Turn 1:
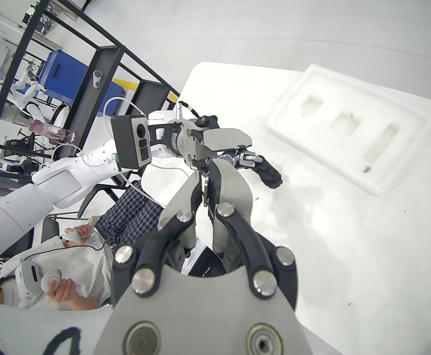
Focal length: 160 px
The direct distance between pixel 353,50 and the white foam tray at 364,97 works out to 1004mm.
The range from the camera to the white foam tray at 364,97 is 347mm.
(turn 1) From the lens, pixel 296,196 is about 415mm away.
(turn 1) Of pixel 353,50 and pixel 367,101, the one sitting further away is pixel 353,50.
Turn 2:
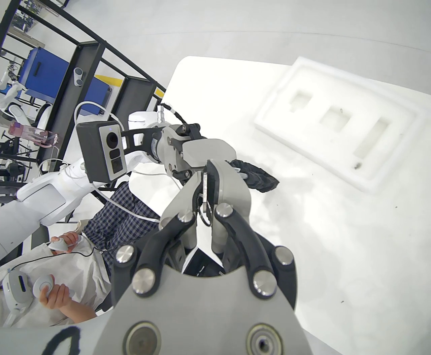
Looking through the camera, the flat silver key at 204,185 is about 115mm away.
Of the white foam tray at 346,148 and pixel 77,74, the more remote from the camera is pixel 77,74.
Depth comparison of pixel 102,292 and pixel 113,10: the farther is pixel 113,10.
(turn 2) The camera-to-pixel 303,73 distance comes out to 393mm.
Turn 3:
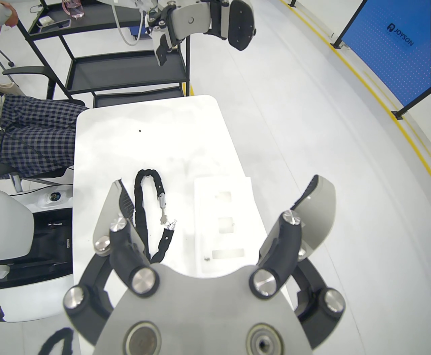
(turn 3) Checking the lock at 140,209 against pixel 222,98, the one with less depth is the lock at 140,209.
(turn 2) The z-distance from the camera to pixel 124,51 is 2128mm.
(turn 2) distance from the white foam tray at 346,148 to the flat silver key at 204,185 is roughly 384mm
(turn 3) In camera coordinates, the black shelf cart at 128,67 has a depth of 1082mm.
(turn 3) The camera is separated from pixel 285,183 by 1300mm.
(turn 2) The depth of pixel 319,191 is 376mm.
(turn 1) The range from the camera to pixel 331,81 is 386mm.
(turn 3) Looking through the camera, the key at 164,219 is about 520mm away.
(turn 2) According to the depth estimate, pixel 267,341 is 42mm from the camera.
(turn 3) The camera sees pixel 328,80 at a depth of 1940mm.
